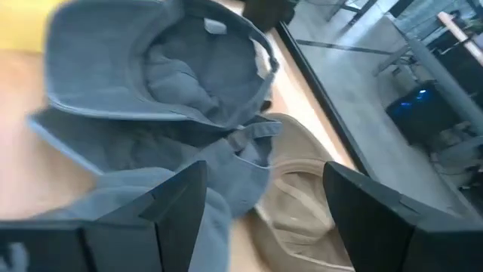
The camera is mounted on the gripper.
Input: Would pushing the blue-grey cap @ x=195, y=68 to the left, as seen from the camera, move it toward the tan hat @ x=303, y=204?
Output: No.
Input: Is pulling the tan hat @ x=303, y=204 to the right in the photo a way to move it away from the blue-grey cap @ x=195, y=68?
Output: Yes.
